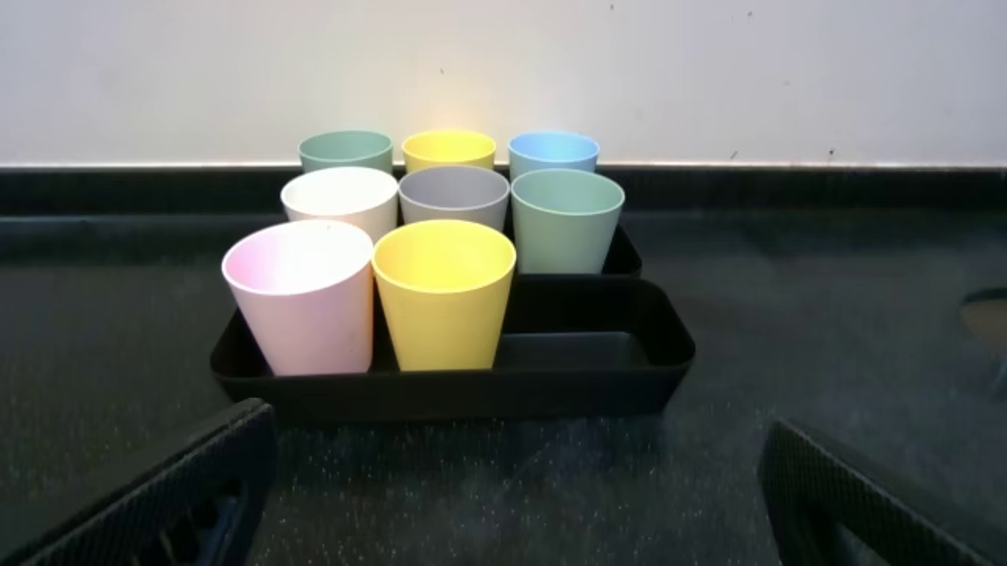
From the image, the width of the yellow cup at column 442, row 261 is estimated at 6.3 centimeters.
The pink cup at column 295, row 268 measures 6.5 centimeters across.
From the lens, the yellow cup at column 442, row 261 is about 30.0 centimeters away.
